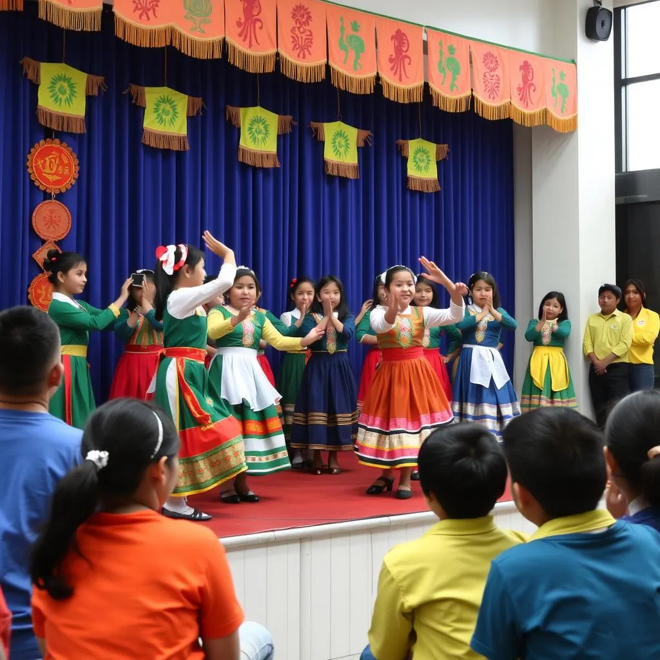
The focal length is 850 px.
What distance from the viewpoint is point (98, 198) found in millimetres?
5102

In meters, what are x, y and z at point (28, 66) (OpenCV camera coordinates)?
(-1.70, -1.49, 4.81)

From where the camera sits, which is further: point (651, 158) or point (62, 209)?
point (651, 158)

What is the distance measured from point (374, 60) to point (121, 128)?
167 centimetres

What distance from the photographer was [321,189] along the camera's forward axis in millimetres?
6184

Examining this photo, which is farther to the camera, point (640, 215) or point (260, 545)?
point (640, 215)

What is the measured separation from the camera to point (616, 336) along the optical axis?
6.48 meters

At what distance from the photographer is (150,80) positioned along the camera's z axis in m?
5.38

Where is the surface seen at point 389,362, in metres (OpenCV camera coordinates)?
(0.30, 0.16, 4.28)

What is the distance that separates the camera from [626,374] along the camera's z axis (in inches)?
258

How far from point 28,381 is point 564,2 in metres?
6.29

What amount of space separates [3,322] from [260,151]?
424cm

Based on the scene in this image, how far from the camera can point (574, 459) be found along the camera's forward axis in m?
1.39

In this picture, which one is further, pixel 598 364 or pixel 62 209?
pixel 598 364

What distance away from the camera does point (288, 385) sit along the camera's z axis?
214 inches

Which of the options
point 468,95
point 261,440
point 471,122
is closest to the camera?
point 261,440

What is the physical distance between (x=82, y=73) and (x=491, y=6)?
3.13 metres

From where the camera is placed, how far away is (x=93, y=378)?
5.13 m

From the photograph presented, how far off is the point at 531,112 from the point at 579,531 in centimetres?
543

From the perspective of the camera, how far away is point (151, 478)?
1439mm

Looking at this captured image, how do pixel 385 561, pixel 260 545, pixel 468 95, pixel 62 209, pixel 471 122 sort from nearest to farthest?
pixel 385 561 < pixel 260 545 < pixel 62 209 < pixel 468 95 < pixel 471 122

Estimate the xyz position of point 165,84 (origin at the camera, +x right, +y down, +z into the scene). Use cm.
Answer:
(-103, -154, 534)

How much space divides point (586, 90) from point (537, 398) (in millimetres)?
2482
